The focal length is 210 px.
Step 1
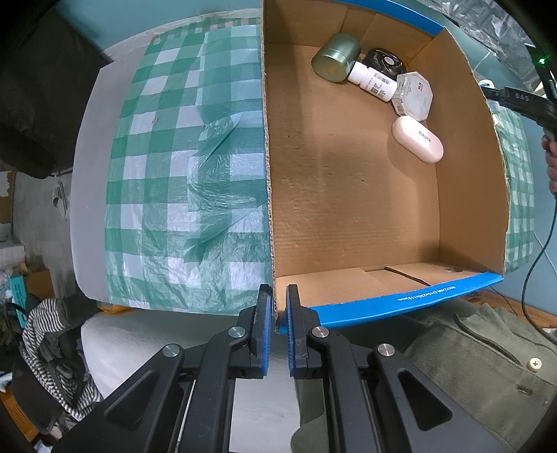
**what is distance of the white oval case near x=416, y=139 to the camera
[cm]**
18.8 cm

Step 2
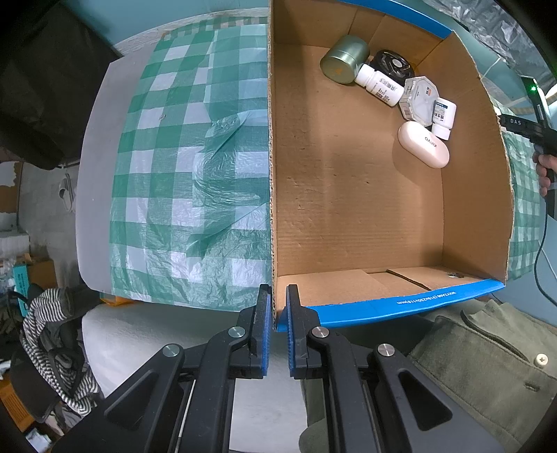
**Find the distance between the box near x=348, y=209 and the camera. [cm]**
21.6 cm

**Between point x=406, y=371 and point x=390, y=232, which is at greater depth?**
Point x=390, y=232

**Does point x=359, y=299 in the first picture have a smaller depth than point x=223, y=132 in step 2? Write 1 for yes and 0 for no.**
1

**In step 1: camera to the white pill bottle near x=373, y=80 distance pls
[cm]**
17.9 cm

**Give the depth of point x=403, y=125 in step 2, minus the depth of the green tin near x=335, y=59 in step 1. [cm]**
2.9 cm

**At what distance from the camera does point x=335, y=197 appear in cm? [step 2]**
21.5 cm

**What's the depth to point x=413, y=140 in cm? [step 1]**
18.8 cm

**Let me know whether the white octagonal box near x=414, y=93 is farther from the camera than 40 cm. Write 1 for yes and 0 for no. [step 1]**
0

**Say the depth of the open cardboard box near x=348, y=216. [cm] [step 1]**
21.7 cm

